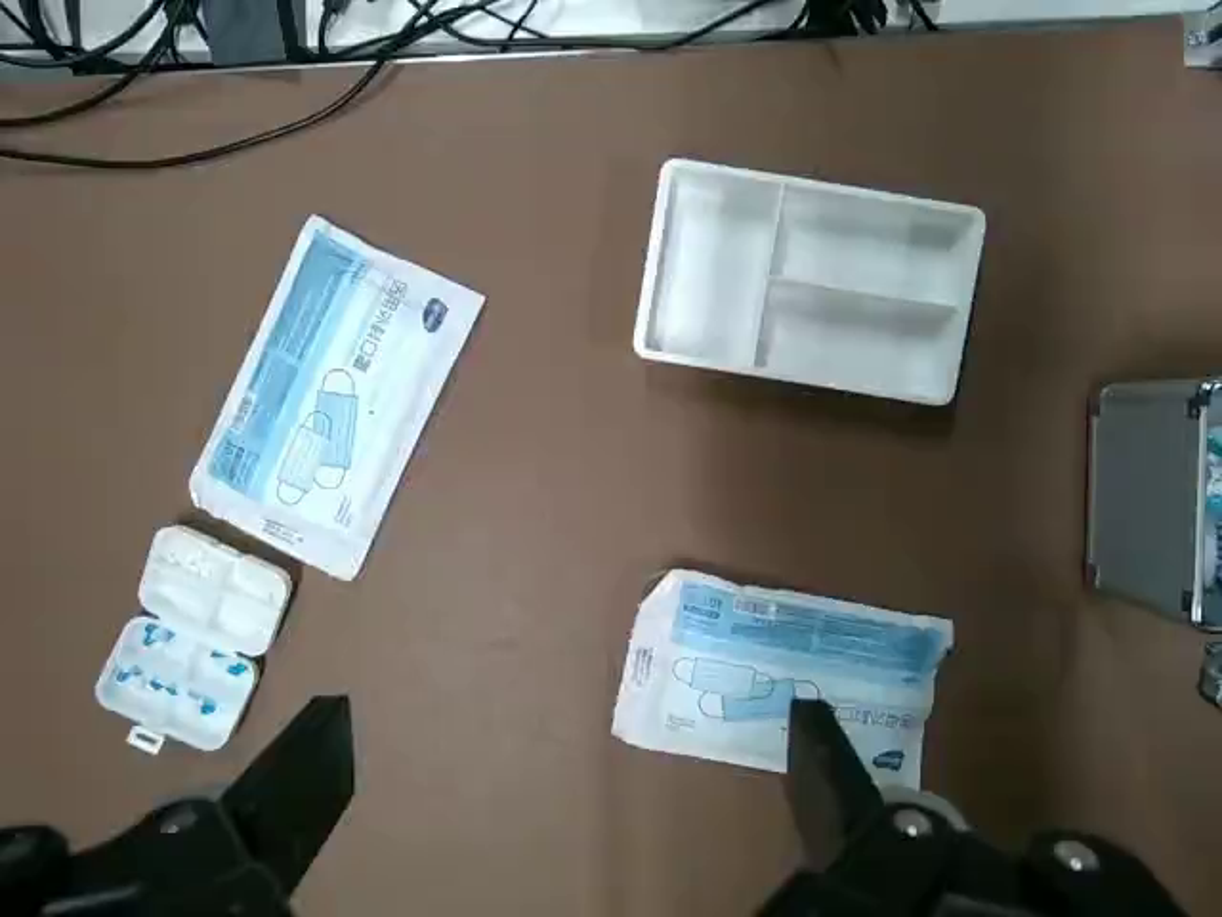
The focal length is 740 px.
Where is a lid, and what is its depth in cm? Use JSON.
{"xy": [218, 593], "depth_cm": 57.3}
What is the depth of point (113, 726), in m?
0.59
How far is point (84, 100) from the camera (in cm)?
56.6
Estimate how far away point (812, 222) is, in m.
0.56
